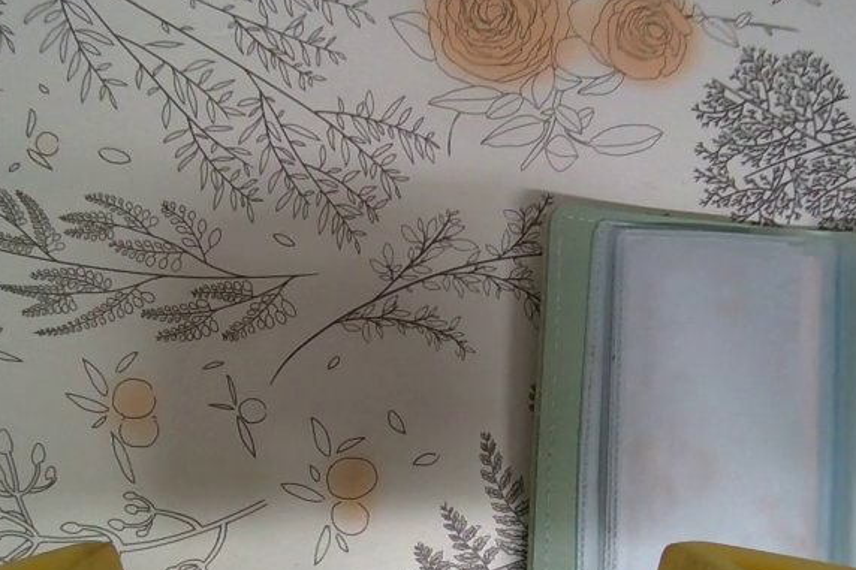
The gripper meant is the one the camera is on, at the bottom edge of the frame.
side-to-side offset of the card holder seen at x=707, y=392 from fingertips
[m] Tell me briefly. Around 0.077 m right.
What distance along the pointing axis separates the jaws from the card holder seen at x=707, y=392 (m)? Tell me briefly. 0.061 m or so.
